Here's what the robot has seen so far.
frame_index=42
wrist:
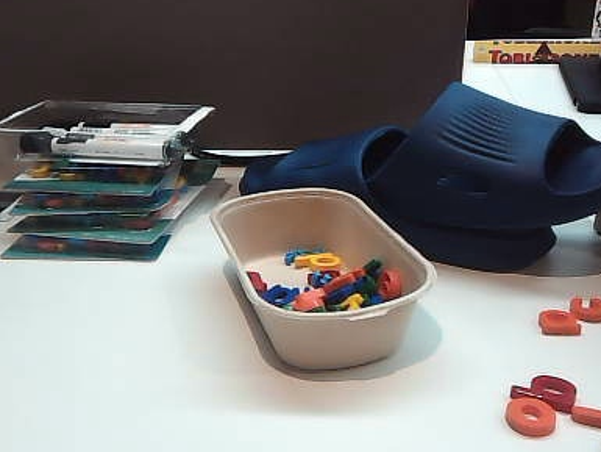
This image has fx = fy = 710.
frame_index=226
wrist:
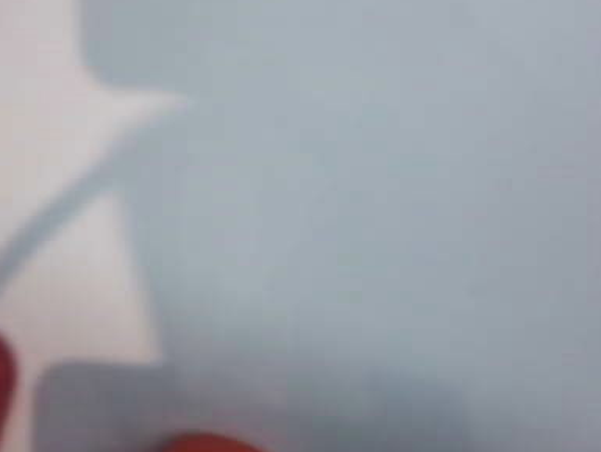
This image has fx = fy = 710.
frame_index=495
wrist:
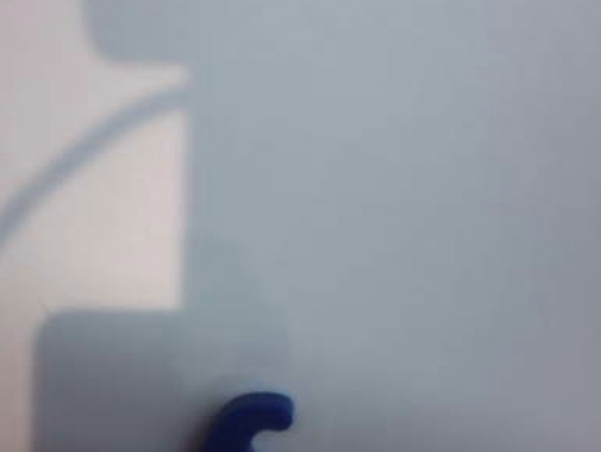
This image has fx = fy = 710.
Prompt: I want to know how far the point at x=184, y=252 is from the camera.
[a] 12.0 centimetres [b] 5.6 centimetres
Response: a

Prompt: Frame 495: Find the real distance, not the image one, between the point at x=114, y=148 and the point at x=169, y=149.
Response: 0.9 centimetres

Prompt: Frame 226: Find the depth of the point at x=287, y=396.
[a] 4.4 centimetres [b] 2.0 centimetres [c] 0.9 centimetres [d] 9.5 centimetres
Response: d

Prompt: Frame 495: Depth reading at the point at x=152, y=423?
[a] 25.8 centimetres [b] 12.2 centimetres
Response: b

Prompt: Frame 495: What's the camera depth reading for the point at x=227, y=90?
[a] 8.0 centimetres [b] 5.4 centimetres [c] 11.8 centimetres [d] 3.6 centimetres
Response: c

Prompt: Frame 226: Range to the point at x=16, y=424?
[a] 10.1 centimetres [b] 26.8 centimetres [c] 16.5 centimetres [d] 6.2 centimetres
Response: a

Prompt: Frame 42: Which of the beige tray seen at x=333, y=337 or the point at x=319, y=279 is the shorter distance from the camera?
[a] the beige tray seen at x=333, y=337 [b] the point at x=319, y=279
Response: a

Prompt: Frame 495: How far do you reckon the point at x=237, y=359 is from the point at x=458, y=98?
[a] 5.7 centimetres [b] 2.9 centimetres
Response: a

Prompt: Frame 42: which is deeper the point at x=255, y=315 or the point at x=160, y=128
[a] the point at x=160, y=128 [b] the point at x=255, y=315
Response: a

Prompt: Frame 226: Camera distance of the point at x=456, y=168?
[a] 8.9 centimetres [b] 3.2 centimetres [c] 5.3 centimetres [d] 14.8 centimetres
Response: a

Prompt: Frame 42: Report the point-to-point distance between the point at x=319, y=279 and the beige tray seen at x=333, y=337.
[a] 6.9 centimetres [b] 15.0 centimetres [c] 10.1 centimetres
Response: c

